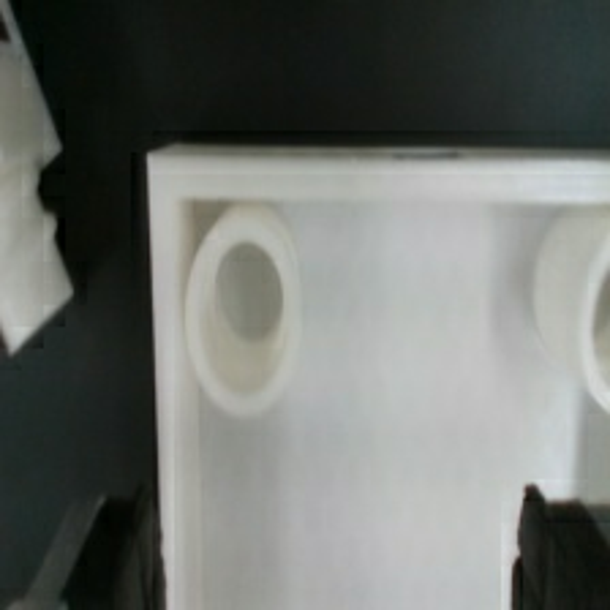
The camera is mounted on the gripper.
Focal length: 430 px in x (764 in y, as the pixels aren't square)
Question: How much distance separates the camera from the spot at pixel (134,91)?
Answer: about 14.2 centimeters

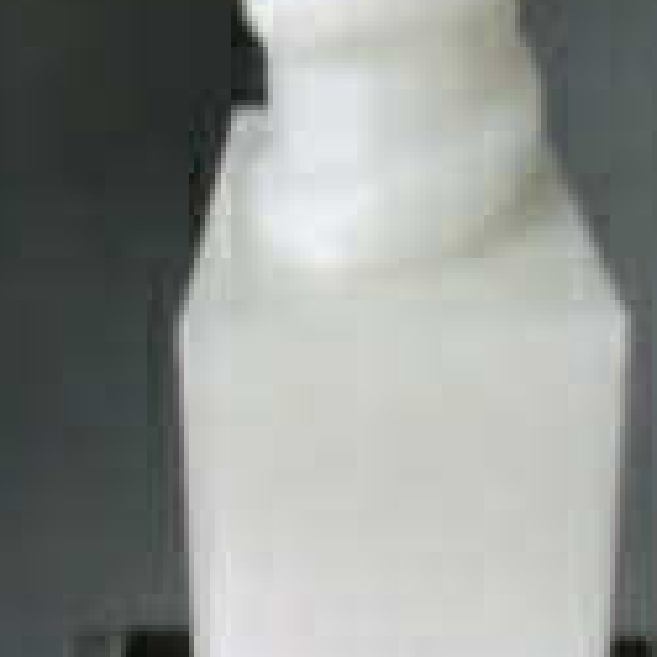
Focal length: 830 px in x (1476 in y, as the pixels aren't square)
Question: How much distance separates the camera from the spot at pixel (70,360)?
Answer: about 16.0 centimeters

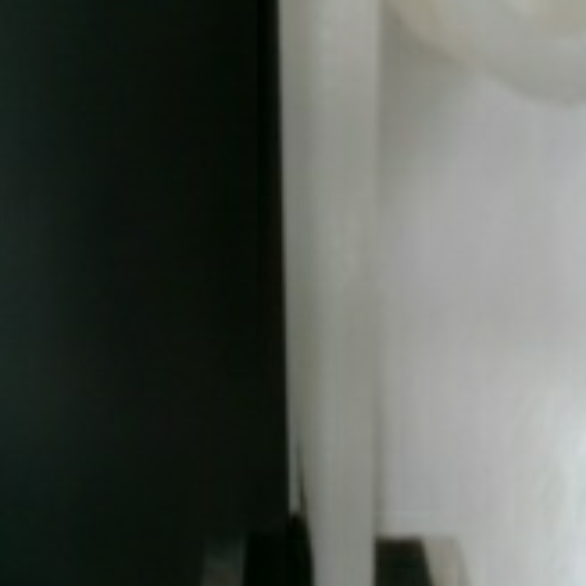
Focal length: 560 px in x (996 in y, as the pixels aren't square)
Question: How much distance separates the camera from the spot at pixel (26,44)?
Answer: about 13.1 centimeters

